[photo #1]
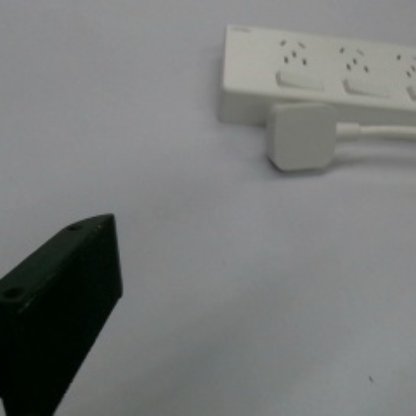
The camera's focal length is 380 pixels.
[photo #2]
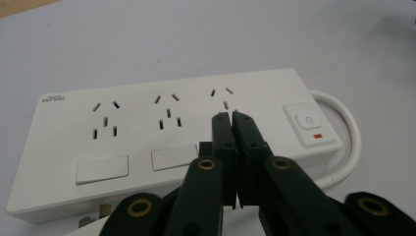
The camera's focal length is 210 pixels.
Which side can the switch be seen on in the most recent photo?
left
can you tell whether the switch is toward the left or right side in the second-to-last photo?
right
